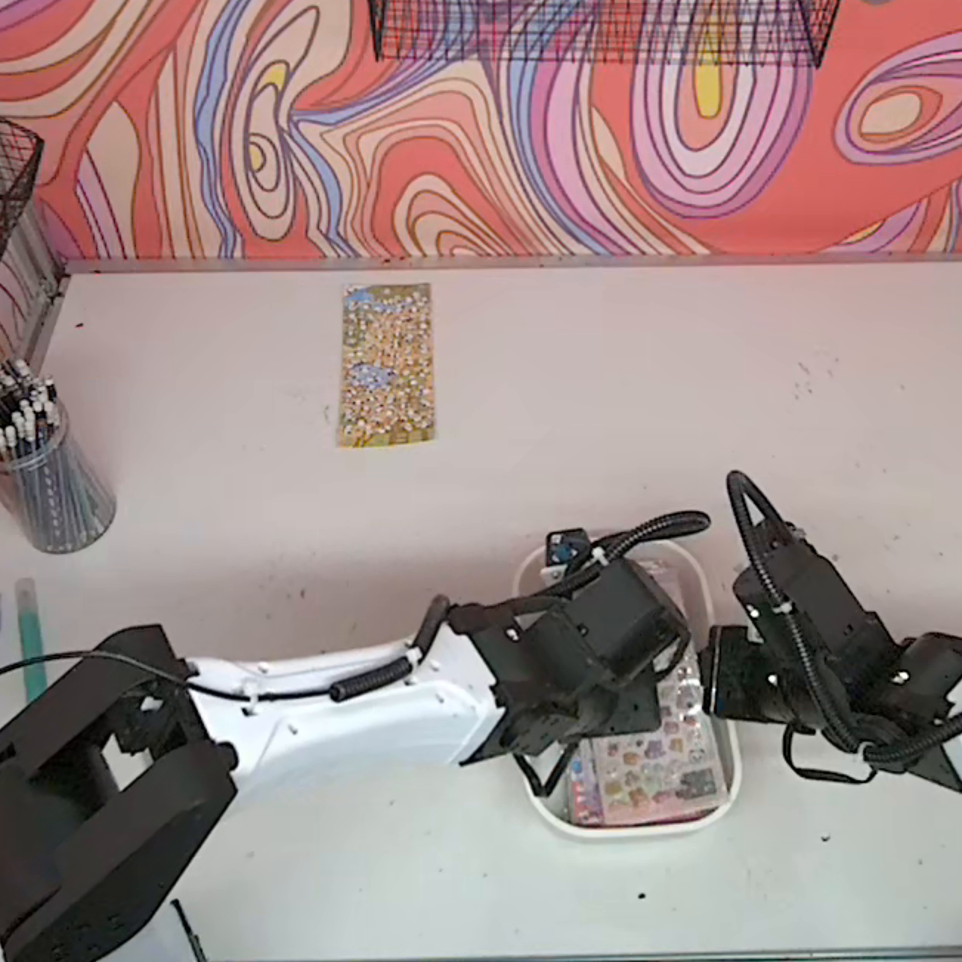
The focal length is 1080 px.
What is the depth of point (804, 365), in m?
1.133
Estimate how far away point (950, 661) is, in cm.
63.7
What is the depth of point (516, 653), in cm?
61.9
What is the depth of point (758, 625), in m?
0.699
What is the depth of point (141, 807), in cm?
43.8
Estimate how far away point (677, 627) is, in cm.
67.0
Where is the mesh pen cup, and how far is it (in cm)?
(73, 509), 96.6 cm
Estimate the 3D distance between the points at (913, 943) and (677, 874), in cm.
17.7
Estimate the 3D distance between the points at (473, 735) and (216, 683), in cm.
15.5
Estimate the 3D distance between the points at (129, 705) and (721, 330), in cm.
81.2
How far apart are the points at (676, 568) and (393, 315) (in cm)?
43.5
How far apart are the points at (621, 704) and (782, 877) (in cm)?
20.5
